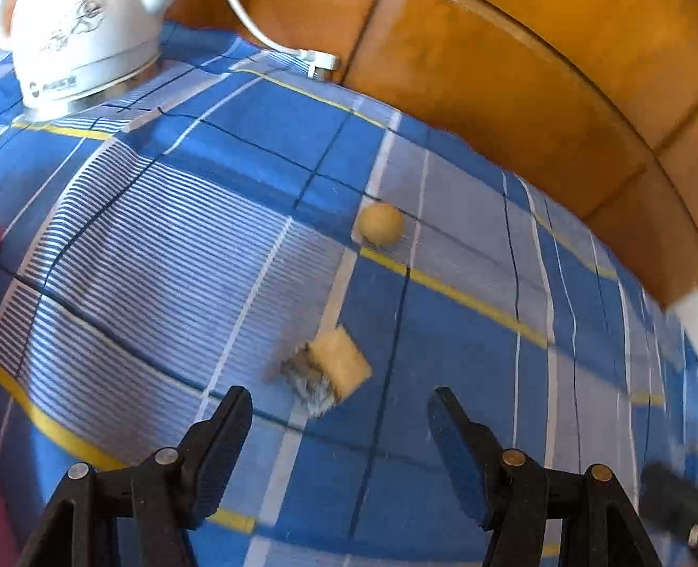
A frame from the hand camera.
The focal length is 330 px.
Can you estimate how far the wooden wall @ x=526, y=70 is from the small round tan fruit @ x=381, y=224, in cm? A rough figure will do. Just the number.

28

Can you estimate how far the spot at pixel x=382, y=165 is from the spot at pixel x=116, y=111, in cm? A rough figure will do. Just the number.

22

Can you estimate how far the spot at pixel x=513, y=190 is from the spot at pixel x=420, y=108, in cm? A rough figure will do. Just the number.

14

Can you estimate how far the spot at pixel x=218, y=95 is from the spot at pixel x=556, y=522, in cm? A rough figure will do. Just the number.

41

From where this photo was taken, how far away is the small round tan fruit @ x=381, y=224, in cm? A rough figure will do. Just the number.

19

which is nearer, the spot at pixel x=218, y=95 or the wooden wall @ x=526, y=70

spot at pixel x=218, y=95

